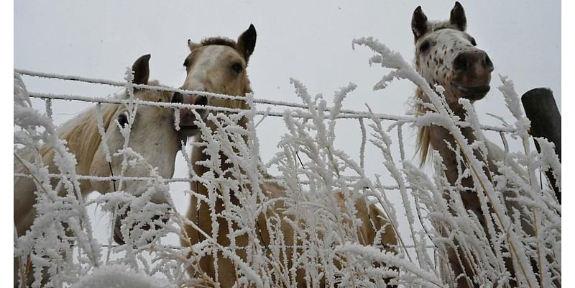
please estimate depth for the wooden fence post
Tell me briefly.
The depth is 207 centimetres.
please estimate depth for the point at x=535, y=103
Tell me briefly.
The depth is 209 centimetres.
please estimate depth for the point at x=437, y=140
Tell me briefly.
The depth is 244 centimetres.
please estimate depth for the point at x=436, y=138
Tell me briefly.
The depth is 245 centimetres.
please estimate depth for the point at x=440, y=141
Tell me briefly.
The depth is 244 centimetres.
